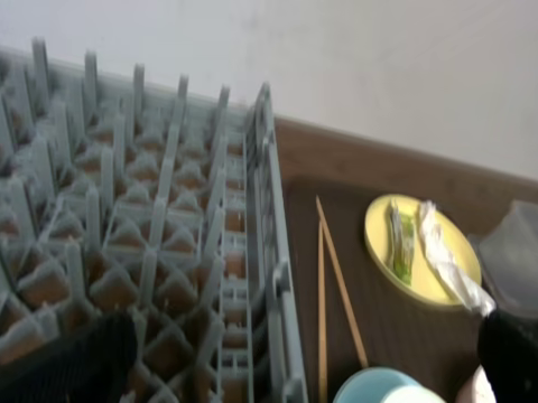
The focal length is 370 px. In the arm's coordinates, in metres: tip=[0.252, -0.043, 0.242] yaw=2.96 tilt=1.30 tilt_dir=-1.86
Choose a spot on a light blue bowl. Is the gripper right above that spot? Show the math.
Light blue bowl: at (371, 384)
Where the gripper would land: below the picture
Offset right in the picture: about 0.145 m
Offset up in the picture: about 0.079 m
Picture right, in the arm's axes = (cos(yaw), sin(yaw)) = (cos(2.96), sin(2.96)) = (-0.984, 0.181)
Picture up, in the arm's axes = (-sin(yaw), cos(yaw)) = (-0.181, -0.984)
Move = offset right * picture right + offset up * picture up = 0.145 * (-0.984, 0.181) + 0.079 * (-0.181, -0.984) = (-0.157, -0.051) m
Goal = tip + move = (0.252, -0.043) + (-0.157, -0.051) = (0.095, -0.094) m
Length of the move = sqrt((-0.157)^2 + (-0.051)^2) = 0.165 m
Lined up (within 0.02 m)? 0.165 >= 0.02, so no
